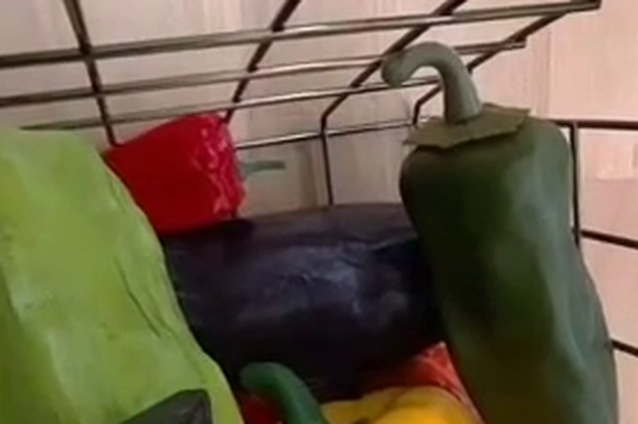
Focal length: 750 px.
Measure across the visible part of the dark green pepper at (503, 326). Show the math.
Actual size ~ 3.4 cm
Endpoints: (449, 342), (596, 300)
Size in pixels = sqrt((596 - 449)**2 + (342 - 300)**2) = 153 px
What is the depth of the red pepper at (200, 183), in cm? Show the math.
Actual size ~ 2.6 cm
Endpoints: (172, 119), (217, 220)
Size in pixels = sqrt((217 - 172)**2 + (220 - 119)**2) = 111 px
Distance = focal length * actual size / size in pixels = 750 * 2.6 / 111 = 17.6 cm
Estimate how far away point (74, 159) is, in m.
0.143
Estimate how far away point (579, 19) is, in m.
0.235
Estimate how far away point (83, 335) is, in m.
0.121
